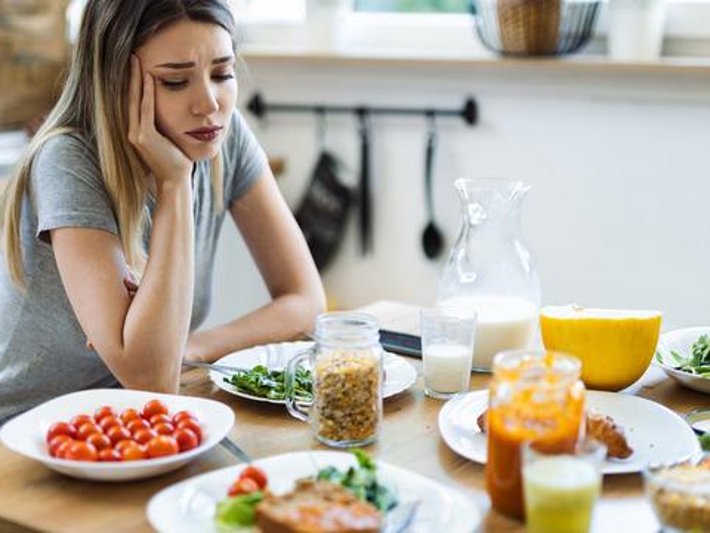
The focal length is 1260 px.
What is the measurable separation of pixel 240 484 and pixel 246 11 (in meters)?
2.45

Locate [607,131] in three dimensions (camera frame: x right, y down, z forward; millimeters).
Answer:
(564, -303, 2824)

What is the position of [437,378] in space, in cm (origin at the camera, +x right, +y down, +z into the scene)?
(11, 14, 163)

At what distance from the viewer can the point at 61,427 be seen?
1.38 metres

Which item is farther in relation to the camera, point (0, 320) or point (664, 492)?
point (0, 320)

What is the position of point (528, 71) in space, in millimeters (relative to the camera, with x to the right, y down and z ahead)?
(400, -448, 2905)

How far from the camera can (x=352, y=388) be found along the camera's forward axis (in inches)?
56.6

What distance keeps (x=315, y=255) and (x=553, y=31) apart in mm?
888

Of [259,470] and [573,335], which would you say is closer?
[259,470]

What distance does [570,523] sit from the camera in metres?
1.14

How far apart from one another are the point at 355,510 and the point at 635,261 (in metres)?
1.80

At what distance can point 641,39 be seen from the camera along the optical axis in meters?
2.74

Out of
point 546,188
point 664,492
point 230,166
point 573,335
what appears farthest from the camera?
point 546,188

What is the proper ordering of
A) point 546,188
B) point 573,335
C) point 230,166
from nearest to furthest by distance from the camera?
point 573,335, point 230,166, point 546,188

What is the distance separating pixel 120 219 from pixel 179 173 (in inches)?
4.2

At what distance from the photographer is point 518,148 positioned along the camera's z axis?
297 cm

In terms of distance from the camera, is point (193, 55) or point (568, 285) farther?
point (568, 285)

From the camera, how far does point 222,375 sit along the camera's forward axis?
168 centimetres

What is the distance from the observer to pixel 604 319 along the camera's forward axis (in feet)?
5.30

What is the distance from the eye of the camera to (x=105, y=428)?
1393 millimetres

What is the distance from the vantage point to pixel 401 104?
124 inches

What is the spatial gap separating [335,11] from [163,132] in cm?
148

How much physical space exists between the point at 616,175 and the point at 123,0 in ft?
4.61
